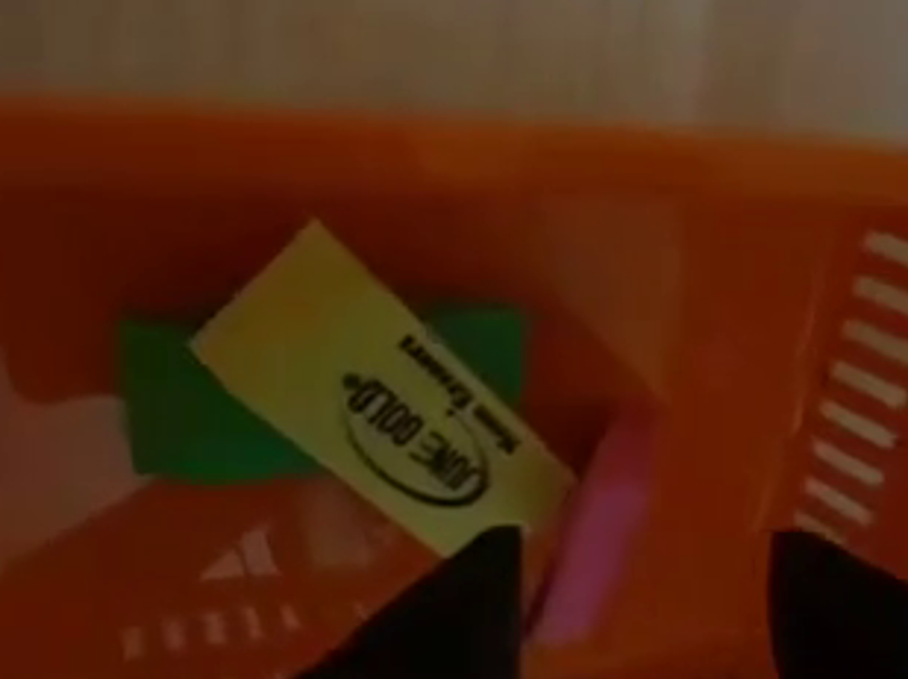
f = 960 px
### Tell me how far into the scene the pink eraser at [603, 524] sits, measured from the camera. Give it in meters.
Approx. 0.147 meters

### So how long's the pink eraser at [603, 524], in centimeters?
Approx. 3.8 centimeters

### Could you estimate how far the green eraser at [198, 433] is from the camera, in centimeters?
Approx. 12.1 centimeters

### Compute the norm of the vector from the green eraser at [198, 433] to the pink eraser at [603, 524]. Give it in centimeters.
Approx. 6.0 centimeters

